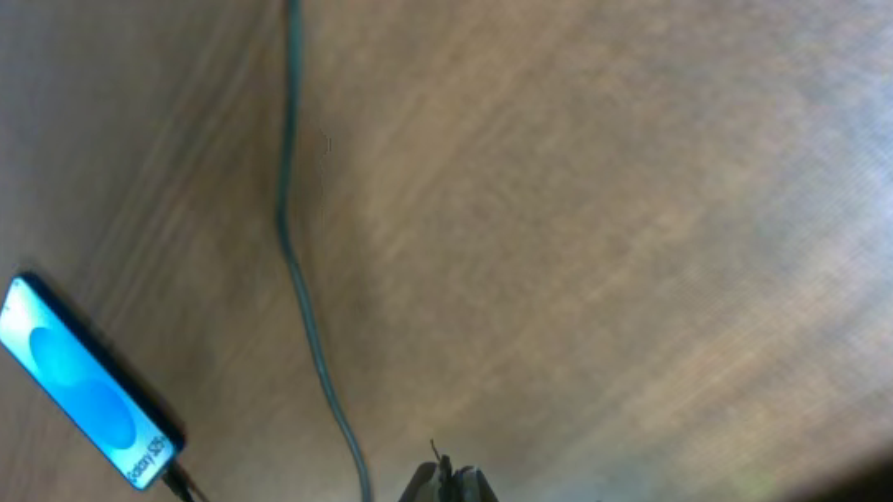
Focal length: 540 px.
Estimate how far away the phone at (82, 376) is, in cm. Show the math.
Physical span ~ 15.9 cm
Edge pixels: (7, 295), (165, 466)
Apparent span = sqrt((165 - 7)**2 + (466 - 295)**2) = 233 px
Distance from the camera = focal length * physical span / apparent span = 540 * 15.9 / 233 = 36.8 cm
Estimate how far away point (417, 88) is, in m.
0.224
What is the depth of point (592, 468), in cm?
25.3
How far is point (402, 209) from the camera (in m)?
0.245
